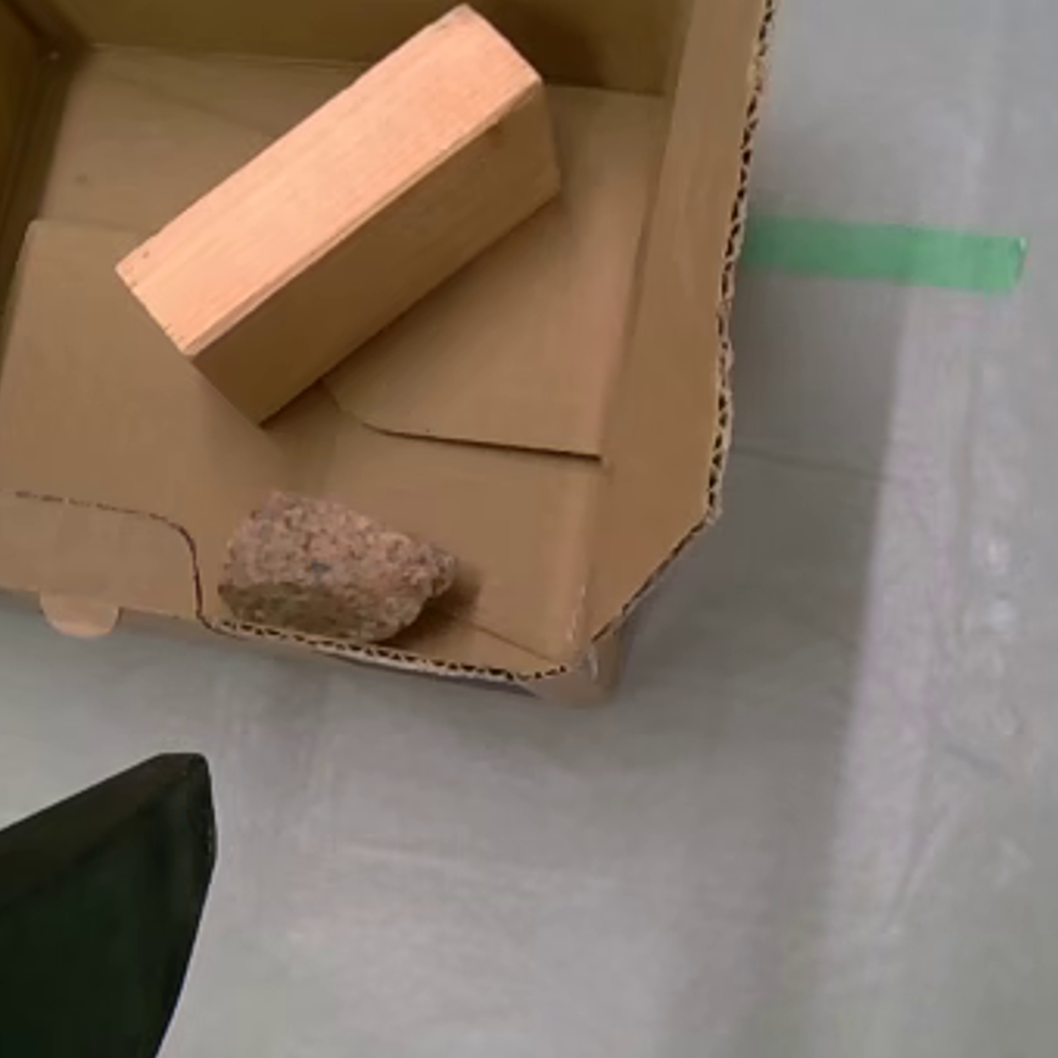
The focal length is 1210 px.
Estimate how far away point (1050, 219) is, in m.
0.378
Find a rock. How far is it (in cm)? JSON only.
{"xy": [309, 567], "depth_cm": 35.4}
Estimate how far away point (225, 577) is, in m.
0.361
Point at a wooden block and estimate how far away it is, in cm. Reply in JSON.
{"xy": [337, 228], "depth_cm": 33.1}
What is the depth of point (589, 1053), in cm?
34.9
